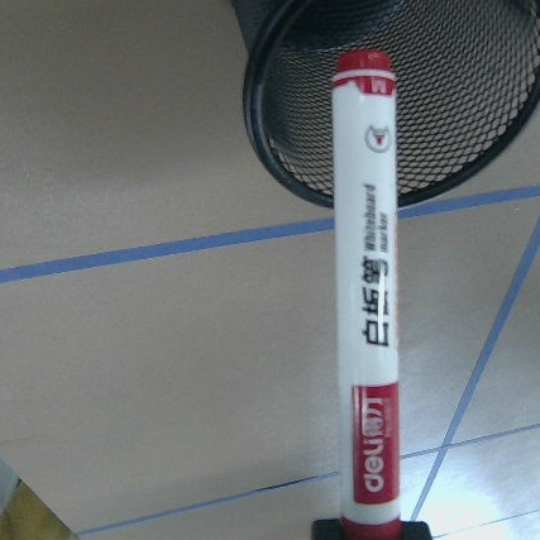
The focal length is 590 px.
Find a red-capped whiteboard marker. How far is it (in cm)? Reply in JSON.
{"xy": [366, 166], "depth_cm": 13.0}
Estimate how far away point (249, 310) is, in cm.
40.6
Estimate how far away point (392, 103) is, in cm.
13.1
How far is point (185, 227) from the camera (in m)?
0.334
